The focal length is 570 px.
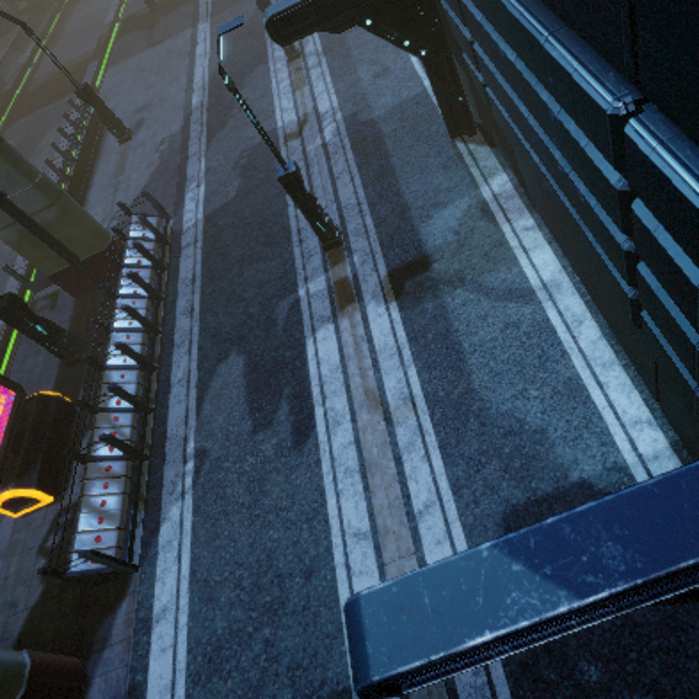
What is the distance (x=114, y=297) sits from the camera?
52.0 ft

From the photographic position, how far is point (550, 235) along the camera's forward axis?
1160 cm

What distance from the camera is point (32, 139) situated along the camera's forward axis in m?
31.0

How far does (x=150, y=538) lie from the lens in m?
12.1

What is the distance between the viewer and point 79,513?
1223cm

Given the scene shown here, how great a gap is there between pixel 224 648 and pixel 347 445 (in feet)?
12.2

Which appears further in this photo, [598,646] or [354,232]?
[354,232]

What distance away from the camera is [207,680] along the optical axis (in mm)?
10063

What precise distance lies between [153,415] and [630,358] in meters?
10.4

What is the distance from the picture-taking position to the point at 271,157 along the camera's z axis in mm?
18096

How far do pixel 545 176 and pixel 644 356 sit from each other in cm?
319

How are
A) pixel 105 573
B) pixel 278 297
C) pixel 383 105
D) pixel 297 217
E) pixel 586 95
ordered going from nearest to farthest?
pixel 586 95 < pixel 105 573 < pixel 278 297 < pixel 297 217 < pixel 383 105

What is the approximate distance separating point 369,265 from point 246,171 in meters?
7.09

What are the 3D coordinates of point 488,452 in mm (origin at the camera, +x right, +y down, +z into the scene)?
(2424, 1717, 9805)

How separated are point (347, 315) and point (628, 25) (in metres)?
9.36

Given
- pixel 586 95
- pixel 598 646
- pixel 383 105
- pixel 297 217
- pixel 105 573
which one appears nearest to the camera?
pixel 586 95

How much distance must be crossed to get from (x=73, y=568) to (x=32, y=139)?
27.2m

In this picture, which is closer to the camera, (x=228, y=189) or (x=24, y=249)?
(x=24, y=249)

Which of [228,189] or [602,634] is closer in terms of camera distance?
[602,634]

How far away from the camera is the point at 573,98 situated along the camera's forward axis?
541 centimetres

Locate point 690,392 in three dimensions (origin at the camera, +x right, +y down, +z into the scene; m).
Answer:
(3.79, 0.46, 5.99)

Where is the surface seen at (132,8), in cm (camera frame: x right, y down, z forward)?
(-1314, -2104, 3446)

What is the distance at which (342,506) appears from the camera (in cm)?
1056
